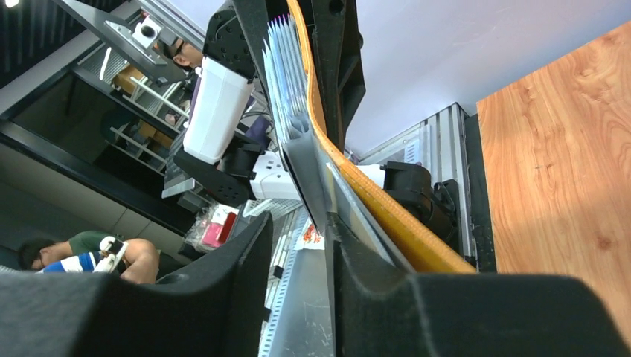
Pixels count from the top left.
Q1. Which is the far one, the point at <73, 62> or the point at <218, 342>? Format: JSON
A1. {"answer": "point at <73, 62>"}

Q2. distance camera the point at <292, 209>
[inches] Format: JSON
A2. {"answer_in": 39.4}

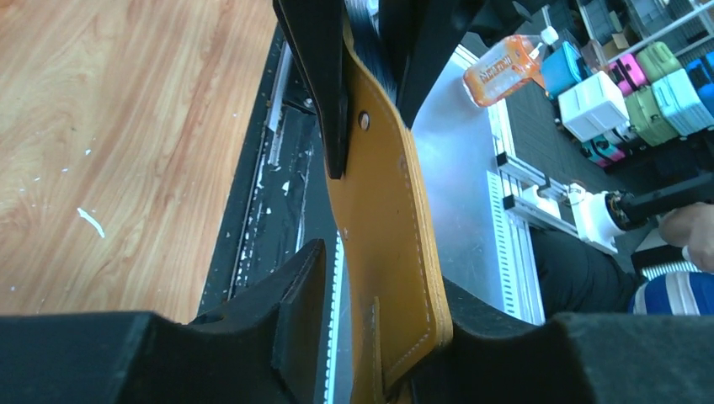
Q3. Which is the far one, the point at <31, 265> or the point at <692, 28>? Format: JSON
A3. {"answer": "point at <692, 28>"}

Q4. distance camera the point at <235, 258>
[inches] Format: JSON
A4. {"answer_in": 15.6}

